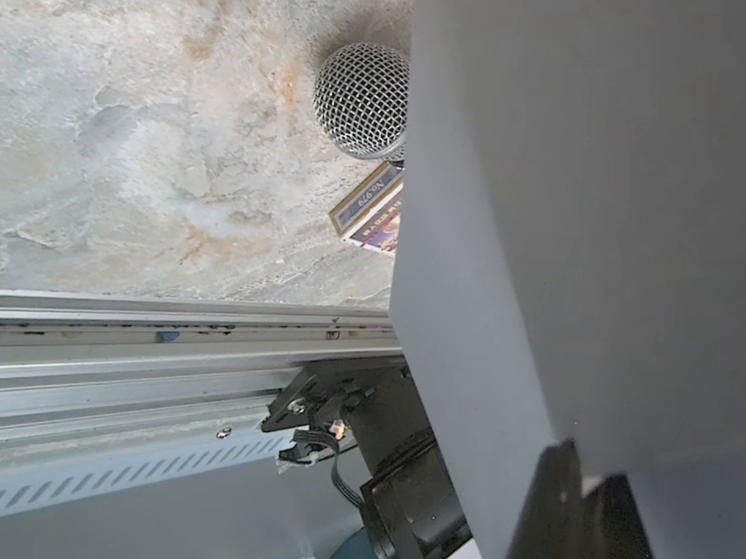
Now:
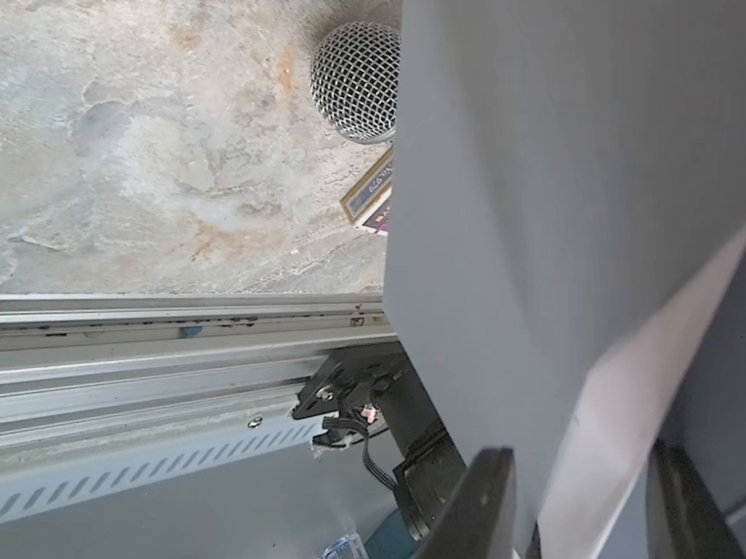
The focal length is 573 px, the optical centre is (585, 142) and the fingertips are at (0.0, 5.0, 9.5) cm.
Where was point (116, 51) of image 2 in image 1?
[132, 58]
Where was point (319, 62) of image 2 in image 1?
[325, 79]
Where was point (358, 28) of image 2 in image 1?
[363, 49]
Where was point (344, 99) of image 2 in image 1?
[348, 115]
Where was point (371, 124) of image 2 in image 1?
[369, 140]
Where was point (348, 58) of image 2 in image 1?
[353, 77]
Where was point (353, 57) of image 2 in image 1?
[357, 76]
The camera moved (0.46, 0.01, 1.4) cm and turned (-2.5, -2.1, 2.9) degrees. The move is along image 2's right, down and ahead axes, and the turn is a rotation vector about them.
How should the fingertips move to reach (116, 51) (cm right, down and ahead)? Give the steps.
In image 1: (132, 58)
Lens distortion: small
With the camera's turn undone = (132, 58) rotated by (2.5, 2.1, -2.9) degrees = (158, 57)
Disparity in x = 158 - 116 = 42 px
Pixels from centre = 158 - 585 = -427 px
Depth = (focal length * move right - pixels from centre * move ahead) / disparity = (573 * 0.46 - (-427) * 1.4) / 42 = (263.58 - (-597.8)) / 42 = 861.38 / 42 = 20.5 cm
Right of the camera ~ -16.7 cm
Down from the camera ~ -3.1 cm
Offset = (right, down, depth) - fingertips = (-16.7, -3.1, 20.5) - (0.0, 5.0, 9.5) = (-16.7, -8.1, 11.0) cm
Is that point where the fingertips would close? no
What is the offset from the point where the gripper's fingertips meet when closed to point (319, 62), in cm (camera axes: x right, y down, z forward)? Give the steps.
In image 1: (325, 79)
Lens distortion: small
With the camera's turn undone = (325, 79) rotated by (2.5, 2.1, -2.9) degrees = (345, 67)
Disparity in x = 345 - 319 = 26 px
Pixels from centre = 345 - 585 = -240 px
Depth = (focal length * move right - pixels from centre * move ahead) / disparity = (573 * 0.46 - (-240) * 1.4) / 26 = (263.58 - (-336)) / 26 = 599.58 / 26 = 23.1 cm
Right of the camera ~ -10.7 cm
Down from the camera ~ -3.0 cm
Offset = (right, down, depth) - fingertips = (-10.7, -3.0, 23.1) - (0.0, 5.0, 9.5) = (-10.7, -8.0, 13.6) cm
Is that point where the fingertips would close? no
